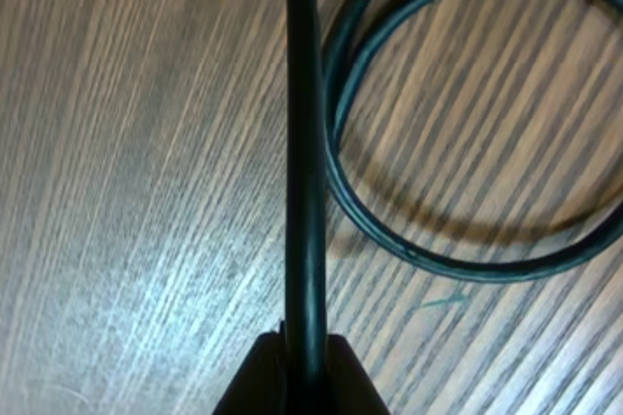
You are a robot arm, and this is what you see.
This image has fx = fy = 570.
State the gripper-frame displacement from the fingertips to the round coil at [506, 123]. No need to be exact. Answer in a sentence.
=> My fingers reach the round coil at [506, 123] once I move 2 inches to the right, 1 inch up and 3 inches forward.
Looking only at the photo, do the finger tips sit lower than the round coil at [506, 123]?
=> Yes.
